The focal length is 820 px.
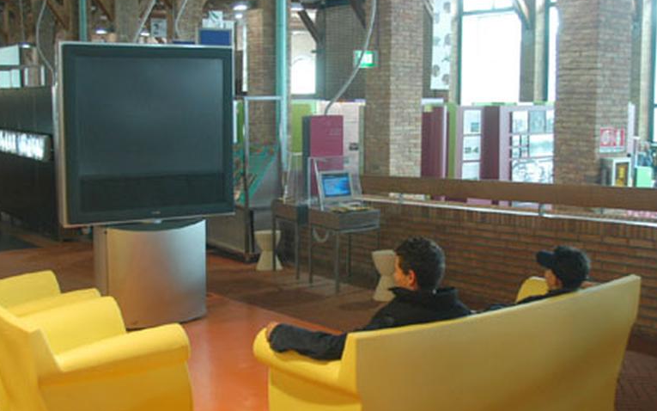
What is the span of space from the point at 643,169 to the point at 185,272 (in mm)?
7515

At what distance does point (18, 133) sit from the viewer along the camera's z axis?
38.3 feet

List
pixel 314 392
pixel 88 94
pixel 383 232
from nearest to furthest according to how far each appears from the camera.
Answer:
pixel 314 392
pixel 88 94
pixel 383 232

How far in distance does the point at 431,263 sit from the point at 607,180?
24.9 feet

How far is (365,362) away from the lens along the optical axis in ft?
11.0

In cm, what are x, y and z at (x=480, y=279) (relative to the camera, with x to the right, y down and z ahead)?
(135, 66, 731)

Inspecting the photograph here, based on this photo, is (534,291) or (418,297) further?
(534,291)

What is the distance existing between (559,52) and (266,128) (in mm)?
4763

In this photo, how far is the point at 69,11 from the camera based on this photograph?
61.4ft

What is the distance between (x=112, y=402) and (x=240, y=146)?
21.3ft

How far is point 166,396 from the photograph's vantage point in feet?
13.2

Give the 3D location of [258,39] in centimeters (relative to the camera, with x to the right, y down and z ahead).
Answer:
(-117, -278, 1358)

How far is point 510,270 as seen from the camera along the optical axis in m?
7.06

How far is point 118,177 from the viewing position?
610cm

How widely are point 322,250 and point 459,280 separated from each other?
1.95 metres

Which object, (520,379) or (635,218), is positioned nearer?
(520,379)

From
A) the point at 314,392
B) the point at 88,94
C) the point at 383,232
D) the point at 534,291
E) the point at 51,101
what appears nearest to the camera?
the point at 314,392

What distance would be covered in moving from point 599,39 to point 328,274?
15.7 ft

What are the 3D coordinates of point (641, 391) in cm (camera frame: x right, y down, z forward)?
(192, 114, 508)

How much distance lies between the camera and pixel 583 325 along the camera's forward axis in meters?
4.17

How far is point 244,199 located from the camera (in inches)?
356

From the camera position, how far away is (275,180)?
9.31 metres
